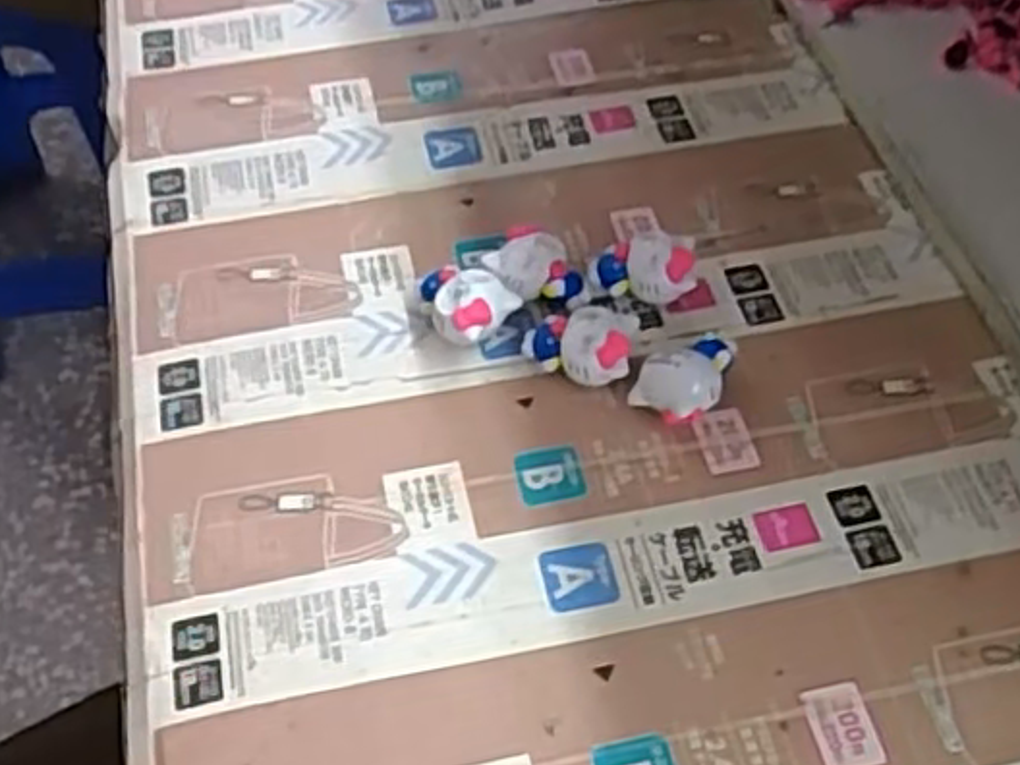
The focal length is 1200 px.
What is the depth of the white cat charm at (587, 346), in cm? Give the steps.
Edge pixels: (521, 346), (636, 346)
Actual span ~ 3.6 cm
Span in pixels = 636 - 521 = 115 px
Depth = focal length * actual span / span in pixels = 1200 * 3.6 / 115 = 37.6 cm
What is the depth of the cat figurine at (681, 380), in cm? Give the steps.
Edge pixels: (630, 388), (725, 387)
Actual span ~ 2.9 cm
Span in pixels = sqrt((725 - 630)**2 + (388 - 387)**2) = 95 px
Depth = focal length * actual span / span in pixels = 1200 * 2.9 / 95 = 36.6 cm
